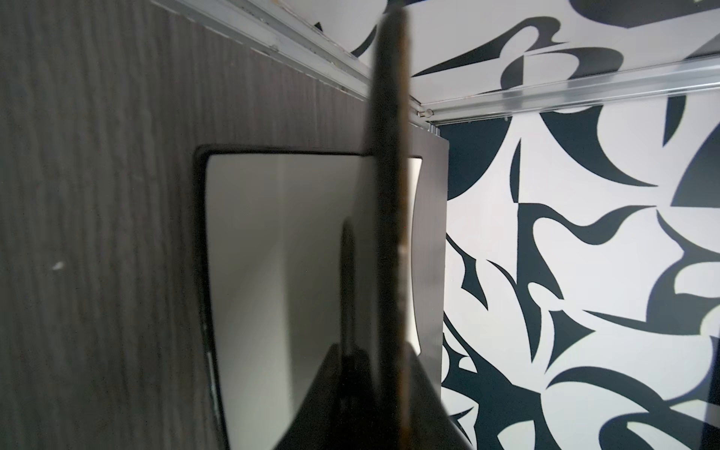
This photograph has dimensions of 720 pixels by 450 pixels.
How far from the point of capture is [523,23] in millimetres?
234

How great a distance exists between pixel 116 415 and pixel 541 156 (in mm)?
529

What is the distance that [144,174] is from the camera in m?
0.093

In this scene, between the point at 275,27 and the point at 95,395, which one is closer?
the point at 95,395

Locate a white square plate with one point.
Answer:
(272, 254)

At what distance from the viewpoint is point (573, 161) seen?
0.402 metres

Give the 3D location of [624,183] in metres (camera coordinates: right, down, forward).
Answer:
(0.382, -0.044, 0.375)

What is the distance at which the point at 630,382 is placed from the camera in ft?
1.312

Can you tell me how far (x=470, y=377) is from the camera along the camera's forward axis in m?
0.525

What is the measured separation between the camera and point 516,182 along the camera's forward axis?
17.49 inches

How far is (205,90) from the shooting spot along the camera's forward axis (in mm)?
109

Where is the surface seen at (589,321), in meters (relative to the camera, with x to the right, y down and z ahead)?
(0.365, 0.165, 0.418)

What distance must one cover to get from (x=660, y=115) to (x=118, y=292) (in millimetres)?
579

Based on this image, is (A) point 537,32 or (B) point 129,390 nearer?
(B) point 129,390

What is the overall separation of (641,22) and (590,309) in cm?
38.0

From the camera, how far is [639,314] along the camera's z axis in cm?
38.5

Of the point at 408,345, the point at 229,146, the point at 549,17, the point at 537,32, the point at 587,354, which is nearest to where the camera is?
the point at 408,345

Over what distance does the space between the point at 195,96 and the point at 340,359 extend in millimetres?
113
